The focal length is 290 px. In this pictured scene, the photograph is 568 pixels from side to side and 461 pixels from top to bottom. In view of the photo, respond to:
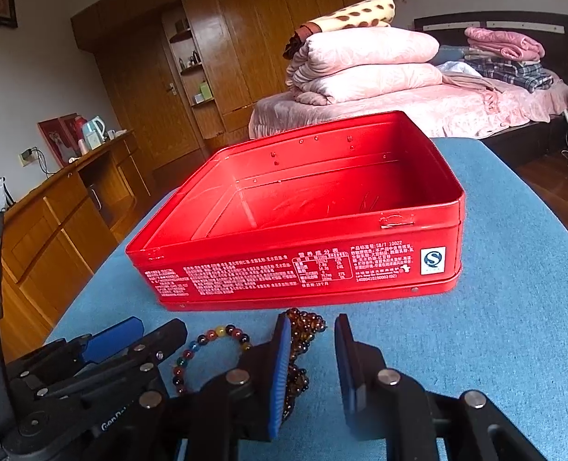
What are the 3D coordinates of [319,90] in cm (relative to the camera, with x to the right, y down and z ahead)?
(13.7, -59.7, 110.6)

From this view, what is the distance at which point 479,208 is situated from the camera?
0.222 meters

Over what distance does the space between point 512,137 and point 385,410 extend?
5.072ft

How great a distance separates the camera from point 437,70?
43.12 inches

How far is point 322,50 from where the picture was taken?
0.936m

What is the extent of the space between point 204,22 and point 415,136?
11.437 ft

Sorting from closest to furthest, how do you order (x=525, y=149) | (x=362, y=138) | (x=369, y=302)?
(x=369, y=302) → (x=362, y=138) → (x=525, y=149)

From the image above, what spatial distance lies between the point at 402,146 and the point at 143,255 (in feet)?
0.976

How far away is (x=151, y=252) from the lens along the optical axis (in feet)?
0.638

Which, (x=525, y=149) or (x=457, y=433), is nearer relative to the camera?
(x=457, y=433)

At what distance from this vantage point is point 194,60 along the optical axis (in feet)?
9.574

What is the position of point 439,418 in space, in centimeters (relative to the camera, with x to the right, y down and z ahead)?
(4.2, 5.1, 5.7)

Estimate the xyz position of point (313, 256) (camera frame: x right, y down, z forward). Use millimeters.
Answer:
(17, 15, 166)

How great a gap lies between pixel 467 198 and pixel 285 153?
0.758 ft

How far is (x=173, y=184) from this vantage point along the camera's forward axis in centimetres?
277.1

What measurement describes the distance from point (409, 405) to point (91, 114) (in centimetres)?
356.4

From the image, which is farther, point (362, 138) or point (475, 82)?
point (475, 82)

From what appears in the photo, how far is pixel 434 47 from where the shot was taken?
1.012 meters

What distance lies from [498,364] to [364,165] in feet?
0.952

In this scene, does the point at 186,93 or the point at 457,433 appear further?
the point at 186,93

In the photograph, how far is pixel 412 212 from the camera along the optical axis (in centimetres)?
13.7

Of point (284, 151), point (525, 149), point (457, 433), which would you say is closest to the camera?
point (457, 433)

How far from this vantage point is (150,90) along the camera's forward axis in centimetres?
321.5
